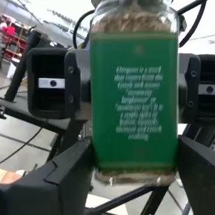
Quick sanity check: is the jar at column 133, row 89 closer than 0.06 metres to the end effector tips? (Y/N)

Y

